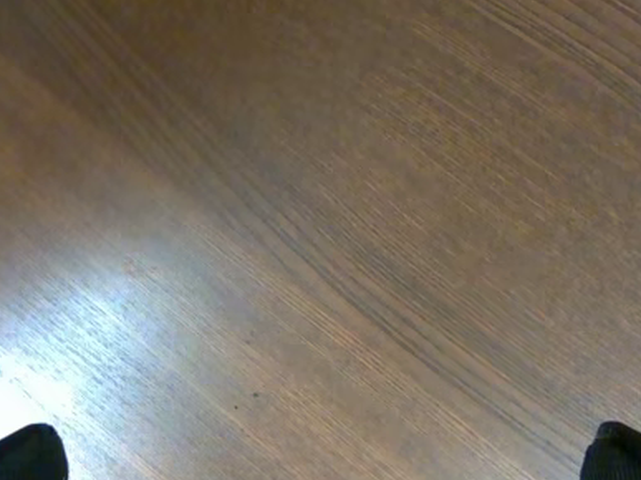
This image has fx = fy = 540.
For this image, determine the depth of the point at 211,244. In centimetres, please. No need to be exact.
33 cm
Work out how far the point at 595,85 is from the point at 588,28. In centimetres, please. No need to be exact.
3 cm
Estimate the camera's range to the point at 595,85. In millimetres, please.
256 mm
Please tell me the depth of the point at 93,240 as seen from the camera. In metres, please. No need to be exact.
0.35 m
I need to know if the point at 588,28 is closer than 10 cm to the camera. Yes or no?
no
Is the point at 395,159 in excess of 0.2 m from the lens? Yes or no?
yes
